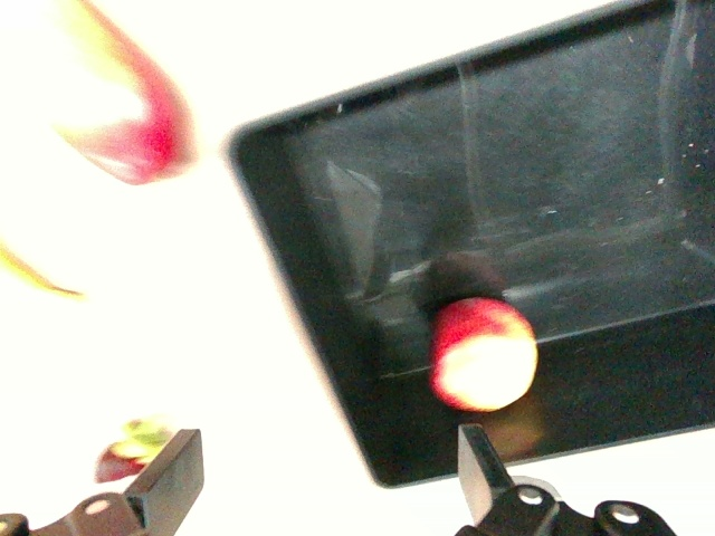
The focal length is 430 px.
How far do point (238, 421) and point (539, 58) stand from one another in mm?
362

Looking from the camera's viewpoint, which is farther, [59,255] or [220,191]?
[59,255]

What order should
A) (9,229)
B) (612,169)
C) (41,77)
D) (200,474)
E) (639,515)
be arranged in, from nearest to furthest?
(639,515), (200,474), (41,77), (612,169), (9,229)

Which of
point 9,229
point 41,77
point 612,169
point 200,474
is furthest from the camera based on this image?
point 9,229

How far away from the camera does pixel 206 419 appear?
0.39 metres

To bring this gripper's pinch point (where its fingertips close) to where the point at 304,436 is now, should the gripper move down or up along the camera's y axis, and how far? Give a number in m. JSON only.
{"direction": "down", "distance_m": 0.087}

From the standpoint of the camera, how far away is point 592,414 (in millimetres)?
284

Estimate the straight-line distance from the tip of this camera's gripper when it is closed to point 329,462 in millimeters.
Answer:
275

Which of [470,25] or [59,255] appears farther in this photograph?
[59,255]

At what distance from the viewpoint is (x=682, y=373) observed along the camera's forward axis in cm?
28.8

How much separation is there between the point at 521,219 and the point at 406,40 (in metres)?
0.14

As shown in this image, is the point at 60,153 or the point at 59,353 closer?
the point at 60,153

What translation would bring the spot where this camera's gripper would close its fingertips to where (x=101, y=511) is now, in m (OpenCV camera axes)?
(-0.051, -0.006, -0.063)

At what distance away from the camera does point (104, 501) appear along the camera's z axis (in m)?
0.10

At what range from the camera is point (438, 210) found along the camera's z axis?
0.29 m

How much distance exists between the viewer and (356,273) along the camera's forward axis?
31.4 centimetres

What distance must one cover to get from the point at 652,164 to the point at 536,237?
0.269 ft

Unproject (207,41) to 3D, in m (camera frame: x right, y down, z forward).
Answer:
(-0.088, -0.132, 0.245)

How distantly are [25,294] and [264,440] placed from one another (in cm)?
22.8

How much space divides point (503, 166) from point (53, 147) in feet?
0.95

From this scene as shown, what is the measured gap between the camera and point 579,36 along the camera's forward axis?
0.24 metres

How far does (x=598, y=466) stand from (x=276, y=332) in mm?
332

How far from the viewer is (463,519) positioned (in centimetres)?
45.1

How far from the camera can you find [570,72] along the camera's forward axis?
250 mm

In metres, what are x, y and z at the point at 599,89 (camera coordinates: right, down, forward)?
(0.141, -0.109, 0.254)

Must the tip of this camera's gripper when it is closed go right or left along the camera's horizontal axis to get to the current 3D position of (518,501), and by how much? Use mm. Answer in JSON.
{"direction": "right", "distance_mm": 48}

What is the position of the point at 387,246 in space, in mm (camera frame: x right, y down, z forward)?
(18, -19, 304)
